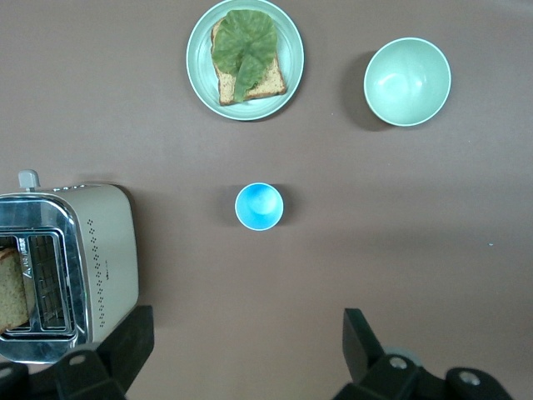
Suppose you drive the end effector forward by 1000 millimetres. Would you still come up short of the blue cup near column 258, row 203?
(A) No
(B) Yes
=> (A) No
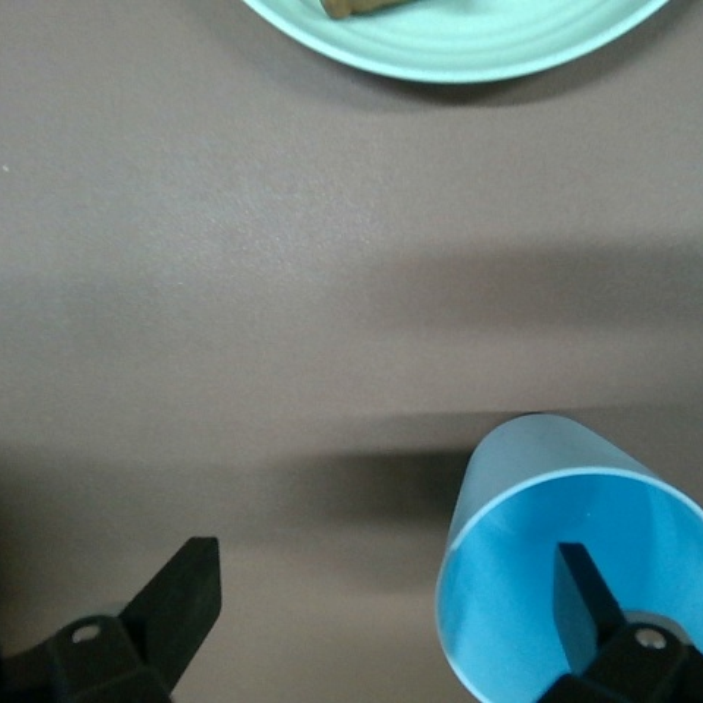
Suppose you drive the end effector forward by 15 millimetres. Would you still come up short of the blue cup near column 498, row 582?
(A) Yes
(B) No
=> (A) Yes
